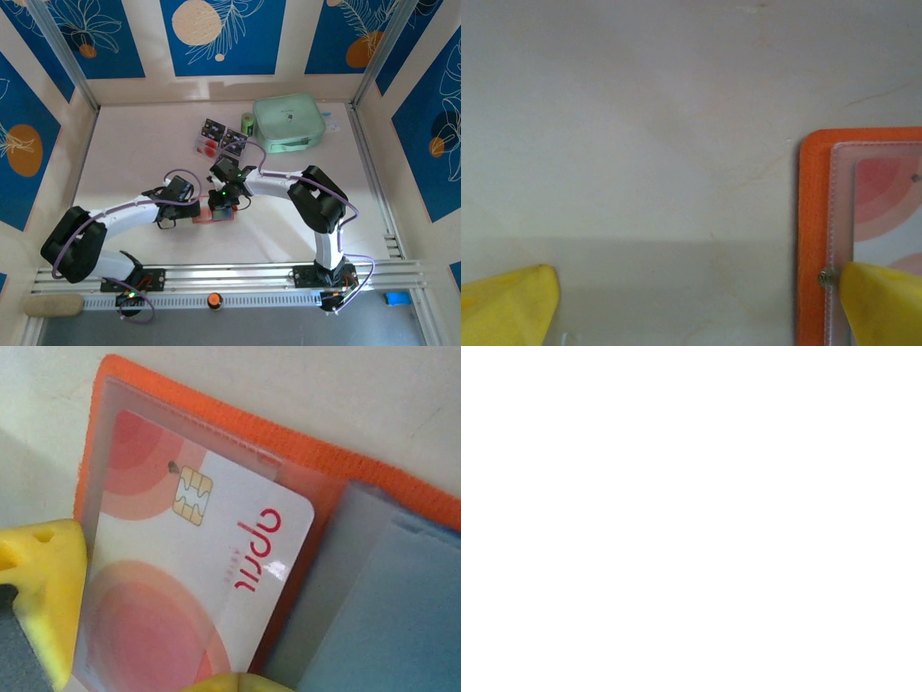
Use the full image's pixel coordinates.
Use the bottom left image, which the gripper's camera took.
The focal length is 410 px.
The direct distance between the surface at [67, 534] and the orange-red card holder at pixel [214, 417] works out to 5 cm.
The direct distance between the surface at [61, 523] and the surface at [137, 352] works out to 5 cm.
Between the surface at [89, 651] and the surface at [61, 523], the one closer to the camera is the surface at [61, 523].
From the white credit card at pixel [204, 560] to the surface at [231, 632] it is 2 cm.
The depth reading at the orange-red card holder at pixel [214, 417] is 9 cm.
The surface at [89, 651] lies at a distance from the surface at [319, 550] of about 9 cm.
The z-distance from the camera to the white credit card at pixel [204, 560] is 10 cm.
